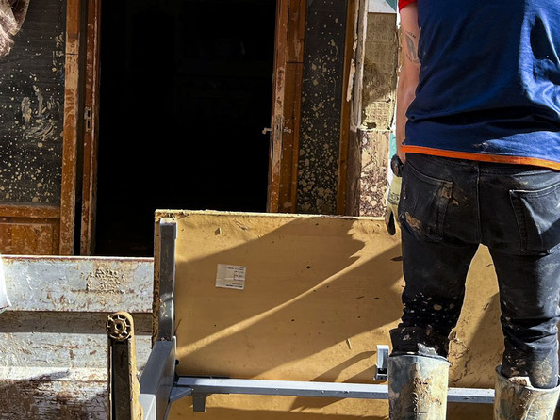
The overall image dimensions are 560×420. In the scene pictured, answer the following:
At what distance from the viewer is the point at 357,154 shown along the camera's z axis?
251 inches

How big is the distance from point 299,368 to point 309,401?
0.39 ft

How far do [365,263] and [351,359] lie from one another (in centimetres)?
35

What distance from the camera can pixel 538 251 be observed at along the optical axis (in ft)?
7.47

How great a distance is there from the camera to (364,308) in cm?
304

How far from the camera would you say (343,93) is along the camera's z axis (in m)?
6.88

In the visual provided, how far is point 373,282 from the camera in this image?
3025 millimetres

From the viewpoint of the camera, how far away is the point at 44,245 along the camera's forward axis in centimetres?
685

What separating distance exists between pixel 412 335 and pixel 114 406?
33.0 inches

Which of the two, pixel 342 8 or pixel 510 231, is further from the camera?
pixel 342 8

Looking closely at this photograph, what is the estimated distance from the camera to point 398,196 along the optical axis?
9.79ft

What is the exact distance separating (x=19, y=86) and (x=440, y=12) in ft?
16.8

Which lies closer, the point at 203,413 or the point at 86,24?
the point at 203,413

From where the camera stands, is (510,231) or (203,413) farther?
(203,413)

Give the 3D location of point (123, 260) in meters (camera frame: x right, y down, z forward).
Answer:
(-0.60, 0.19, 3.31)

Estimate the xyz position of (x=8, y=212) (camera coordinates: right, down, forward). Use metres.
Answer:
(-2.17, 0.02, 6.81)

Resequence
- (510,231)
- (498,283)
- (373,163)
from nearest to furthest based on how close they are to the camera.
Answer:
1. (510,231)
2. (498,283)
3. (373,163)

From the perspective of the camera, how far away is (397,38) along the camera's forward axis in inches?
242

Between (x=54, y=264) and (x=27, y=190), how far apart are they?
12.7 ft

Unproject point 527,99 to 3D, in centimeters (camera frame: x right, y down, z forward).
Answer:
(65, -29, 223)

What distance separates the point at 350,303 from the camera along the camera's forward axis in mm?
3037

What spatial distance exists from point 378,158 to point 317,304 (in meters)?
3.44

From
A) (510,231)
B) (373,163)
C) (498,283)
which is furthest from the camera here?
(373,163)
